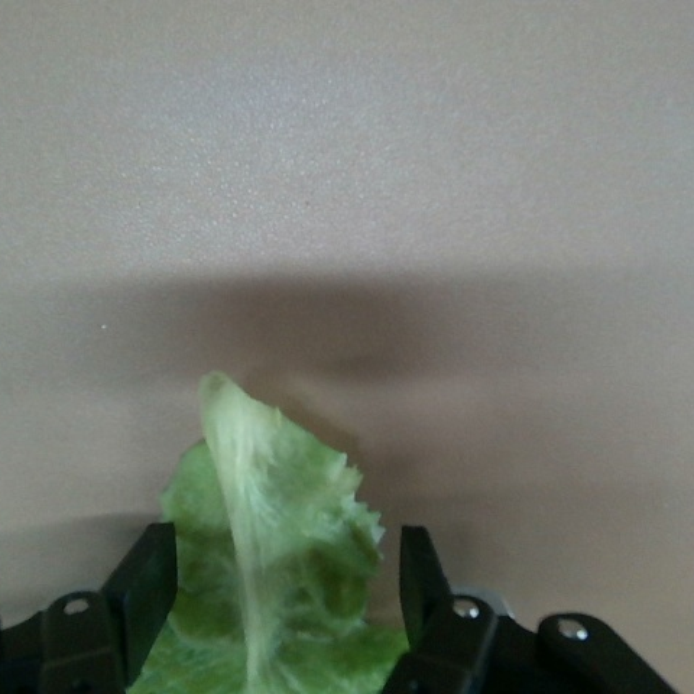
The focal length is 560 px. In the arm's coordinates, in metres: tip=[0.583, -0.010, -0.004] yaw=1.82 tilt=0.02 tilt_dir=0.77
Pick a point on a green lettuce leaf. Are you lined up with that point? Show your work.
Green lettuce leaf: at (278, 557)
Where the gripper would land: (291, 552)
Offset right in the image ~ -0.002 m
Offset up in the image ~ 0.007 m
Image right, in the arm's axes = (cos(yaw), sin(yaw)) = (cos(1.82), sin(1.82)) = (-0.247, 0.969)
Image up, in the arm's axes = (-sin(yaw), cos(yaw)) = (-0.969, -0.247)
Move = offset right * image right + offset up * image up = -0.002 * (-0.247, 0.969) + 0.007 * (-0.969, -0.247) = (-0.006, -0.004) m
New position = tip + move = (0.583, -0.010) + (-0.006, -0.004) = (0.577, -0.014) m
Distance to move = sqrt((-0.006)**2 + (-0.004)**2) = 0.007 m
Lined up (within 0.02 m)? 0.007 < 0.02, so yes
